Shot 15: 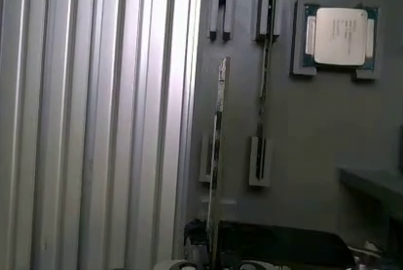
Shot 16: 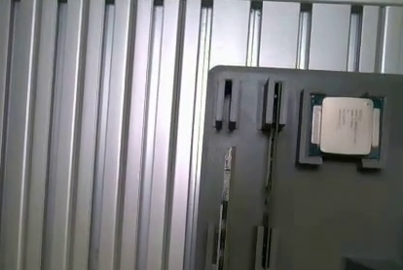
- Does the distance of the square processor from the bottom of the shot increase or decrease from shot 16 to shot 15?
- Increase
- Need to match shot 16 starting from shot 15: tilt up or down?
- Up
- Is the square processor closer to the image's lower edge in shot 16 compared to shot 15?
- Yes
